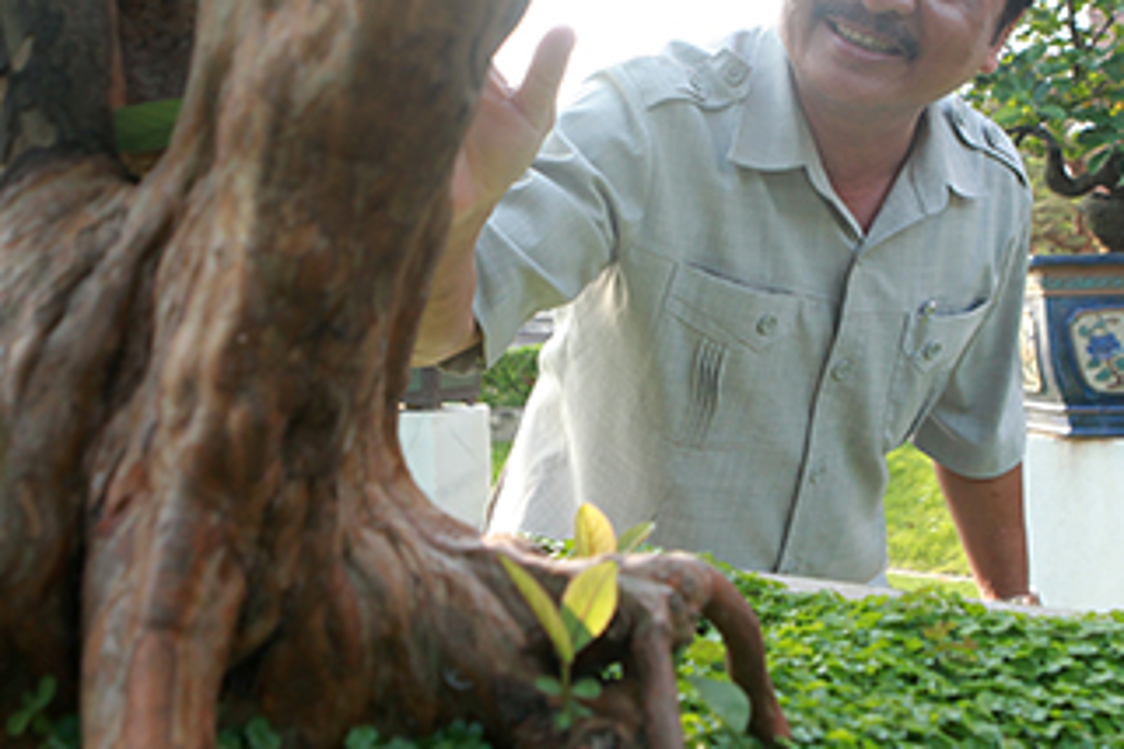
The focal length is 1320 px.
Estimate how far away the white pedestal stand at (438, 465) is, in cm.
412.1
